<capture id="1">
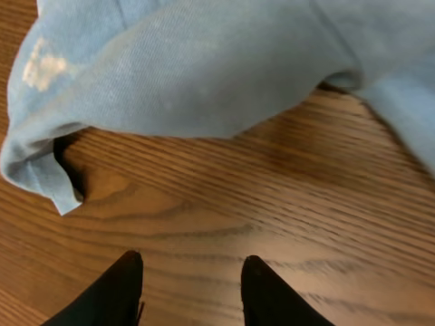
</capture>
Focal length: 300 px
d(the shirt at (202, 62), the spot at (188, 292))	12 cm
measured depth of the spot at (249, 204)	14 cm
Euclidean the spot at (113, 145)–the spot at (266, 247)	9 cm
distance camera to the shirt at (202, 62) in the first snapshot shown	10 cm
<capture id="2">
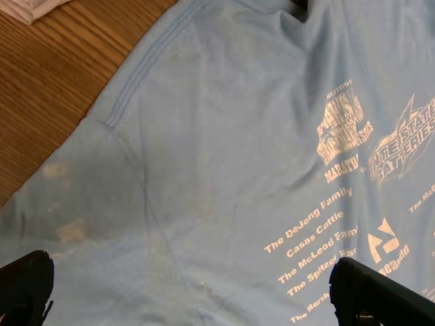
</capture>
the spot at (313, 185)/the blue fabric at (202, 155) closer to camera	The blue fabric at (202, 155)
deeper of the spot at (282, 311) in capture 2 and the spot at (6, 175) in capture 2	The spot at (282, 311) in capture 2
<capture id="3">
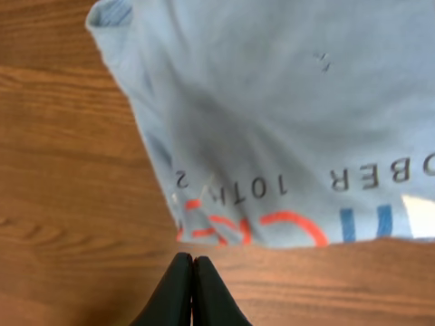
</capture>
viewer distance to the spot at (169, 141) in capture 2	25 cm
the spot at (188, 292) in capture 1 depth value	16 cm
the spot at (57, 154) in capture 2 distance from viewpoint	22 cm
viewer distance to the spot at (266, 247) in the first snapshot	14 cm
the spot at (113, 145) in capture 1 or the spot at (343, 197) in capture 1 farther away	The spot at (113, 145) in capture 1
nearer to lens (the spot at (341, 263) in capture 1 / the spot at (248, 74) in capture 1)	The spot at (248, 74) in capture 1
